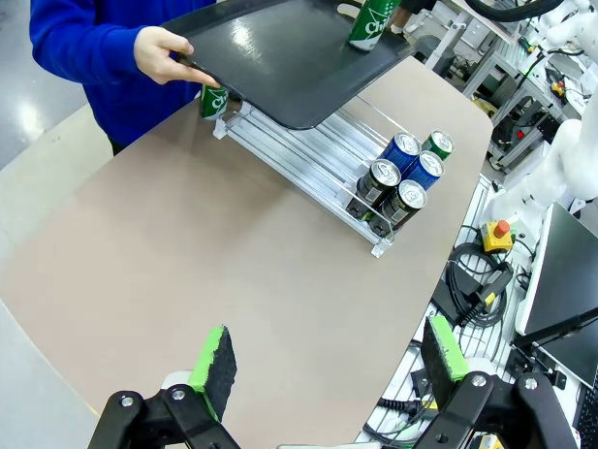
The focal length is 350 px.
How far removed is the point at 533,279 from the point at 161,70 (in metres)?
1.012

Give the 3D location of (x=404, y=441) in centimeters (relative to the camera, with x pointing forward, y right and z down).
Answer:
(58.0, 20.9, 42.8)

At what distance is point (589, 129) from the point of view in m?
0.587

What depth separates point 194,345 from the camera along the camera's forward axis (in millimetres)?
456

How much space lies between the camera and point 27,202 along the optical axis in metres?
1.287

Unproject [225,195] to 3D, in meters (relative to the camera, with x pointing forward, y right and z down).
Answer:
(0.576, -0.123, -0.049)

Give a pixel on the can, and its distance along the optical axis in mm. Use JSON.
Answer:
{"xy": [374, 19], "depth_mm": 539}

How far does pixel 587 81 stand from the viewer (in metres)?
1.678

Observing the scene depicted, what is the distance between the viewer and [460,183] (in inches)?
30.29

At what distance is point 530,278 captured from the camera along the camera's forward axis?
891 mm

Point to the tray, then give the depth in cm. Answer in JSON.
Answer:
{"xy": [272, 62], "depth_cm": 50.5}

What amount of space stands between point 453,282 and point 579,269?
0.547 m

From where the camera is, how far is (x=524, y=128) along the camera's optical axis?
2.229m

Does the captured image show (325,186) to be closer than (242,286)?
No

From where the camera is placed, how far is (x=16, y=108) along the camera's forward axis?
1.461m

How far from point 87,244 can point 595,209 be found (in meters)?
3.936

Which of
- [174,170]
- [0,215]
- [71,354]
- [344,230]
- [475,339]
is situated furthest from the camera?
[0,215]

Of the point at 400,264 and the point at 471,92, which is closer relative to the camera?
the point at 400,264

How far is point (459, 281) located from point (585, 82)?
2136 millimetres
